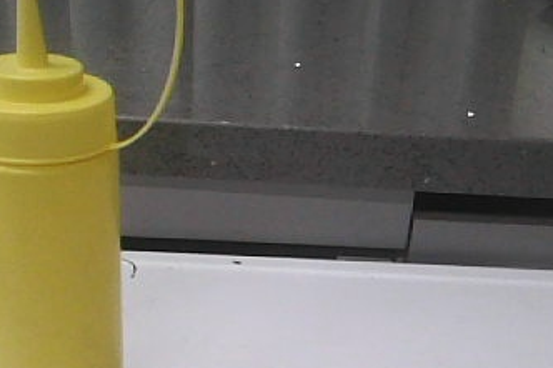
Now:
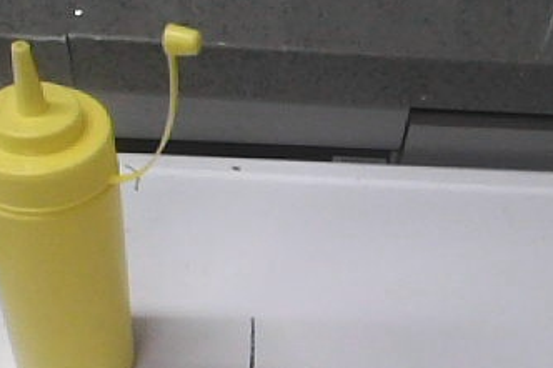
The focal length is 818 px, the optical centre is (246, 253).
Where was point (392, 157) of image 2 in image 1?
[398, 257]
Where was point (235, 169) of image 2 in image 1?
[237, 263]
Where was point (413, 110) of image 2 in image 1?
[418, 199]
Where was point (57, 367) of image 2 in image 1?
out of view
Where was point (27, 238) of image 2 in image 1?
[13, 202]
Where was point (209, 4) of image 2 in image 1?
[211, 100]
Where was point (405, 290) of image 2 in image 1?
[425, 362]
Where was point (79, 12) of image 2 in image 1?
hidden
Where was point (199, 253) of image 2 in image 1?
[198, 328]
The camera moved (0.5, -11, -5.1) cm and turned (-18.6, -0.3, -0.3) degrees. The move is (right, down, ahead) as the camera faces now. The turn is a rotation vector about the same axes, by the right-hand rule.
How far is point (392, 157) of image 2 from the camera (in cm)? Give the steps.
Same point in image 1: (398, 257)
Lens distortion: small
Without the rotation = (398, 257) rotated by (18.6, 0.3, 0.3) degrees = (411, -17)
Disparity in y = -17 − 157 = -174 px
Pixels from centre = -17 − 253 = -270 px
Depth = (focal length × move down − pixels from centre × move ahead) ÷ disparity = (818 × (-11) − (-270) × (-5.1)) ÷ (-174) = (-8998 − 1377) ÷ (-174) = -10375 ÷ (-174) = 59.6 cm
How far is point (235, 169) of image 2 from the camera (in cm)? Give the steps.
Same point in image 1: (237, 263)
Lens distortion: small
Without the rotation = (237, 263) rotated by (18.6, 0.3, 0.3) degrees = (242, -11)
Disparity in y = -11 − 169 = -180 px
Pixels from centre = -11 − 253 = -264 px
Depth = (focal length × move down − pixels from centre × move ahead) ÷ disparity = (818 × (-11) − (-264) × (-5.1)) ÷ (-180) = (-8998 − 1346.4) ÷ (-180) = -10344.4 ÷ (-180) = 57.5 cm
